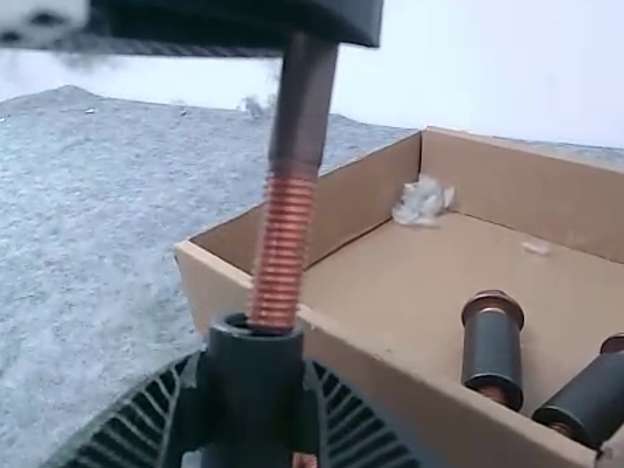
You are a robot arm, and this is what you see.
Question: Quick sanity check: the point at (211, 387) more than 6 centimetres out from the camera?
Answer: yes

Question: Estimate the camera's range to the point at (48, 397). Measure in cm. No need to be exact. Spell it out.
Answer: twenty-two centimetres

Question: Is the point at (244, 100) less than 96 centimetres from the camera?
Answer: yes

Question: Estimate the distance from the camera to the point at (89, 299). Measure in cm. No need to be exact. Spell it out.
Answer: twenty-eight centimetres

